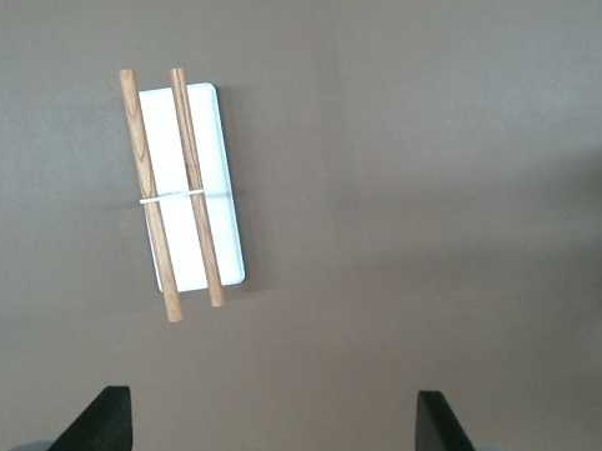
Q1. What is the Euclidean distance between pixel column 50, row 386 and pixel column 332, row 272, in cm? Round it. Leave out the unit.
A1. 38

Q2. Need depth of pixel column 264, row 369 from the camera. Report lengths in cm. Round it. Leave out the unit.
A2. 62

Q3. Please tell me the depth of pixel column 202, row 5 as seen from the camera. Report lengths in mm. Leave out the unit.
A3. 566

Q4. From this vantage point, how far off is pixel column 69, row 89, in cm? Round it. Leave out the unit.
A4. 57

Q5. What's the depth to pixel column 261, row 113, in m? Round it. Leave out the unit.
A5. 0.58

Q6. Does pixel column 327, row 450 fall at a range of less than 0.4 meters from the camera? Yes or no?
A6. no

